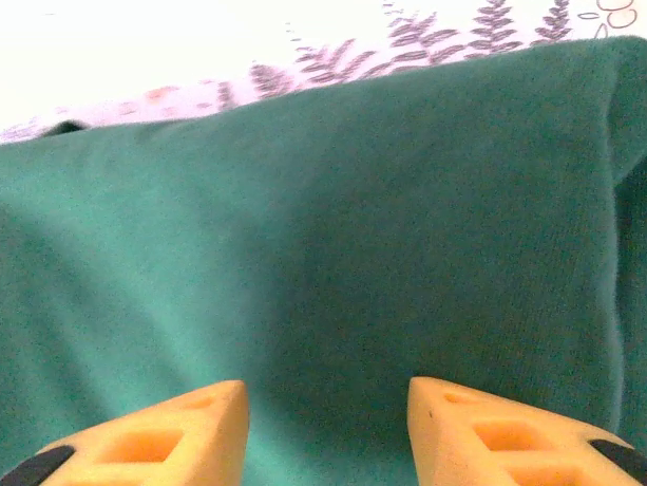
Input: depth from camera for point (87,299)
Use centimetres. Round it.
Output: Maybe 17 cm.
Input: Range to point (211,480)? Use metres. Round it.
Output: 0.07 m, roughly.
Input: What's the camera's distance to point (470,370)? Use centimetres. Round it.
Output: I'd say 11 cm.
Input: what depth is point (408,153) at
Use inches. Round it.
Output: Close to 5 in.
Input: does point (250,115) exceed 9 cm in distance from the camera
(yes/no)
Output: yes
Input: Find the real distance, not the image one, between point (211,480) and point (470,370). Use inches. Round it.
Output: Estimated: 3 in.
